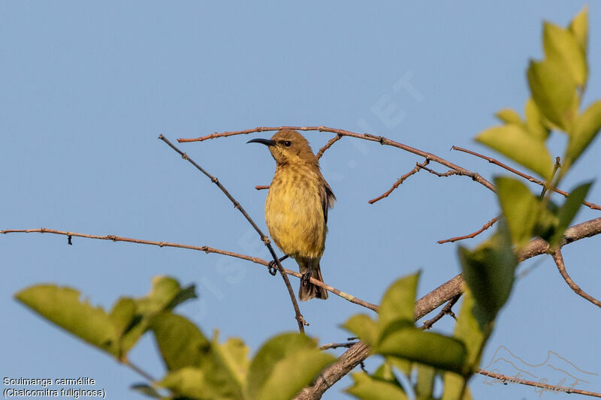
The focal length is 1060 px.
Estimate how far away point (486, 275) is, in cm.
38.7
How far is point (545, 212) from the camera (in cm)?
39.2
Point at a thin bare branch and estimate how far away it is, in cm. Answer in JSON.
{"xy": [353, 135], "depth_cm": 63.2}
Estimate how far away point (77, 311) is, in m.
0.39
